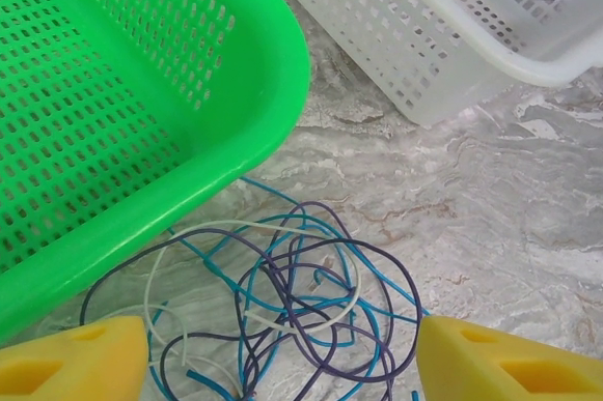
1. Where's the white basket at (435, 15) relative to you, gripper frame, all three ways in centimeters?
Right by 7.9cm / up by 6.1cm / forward by 15.9cm.
2. Compute the distance along the gripper's forward axis from the finger tips to the green plastic basket at (121, 74). Give it in centimeters.
18.9cm.
3. up or down, gripper frame, gripper line to the green plastic basket at (121, 74), how far
Give it in centimeters.
Up by 2.6cm.
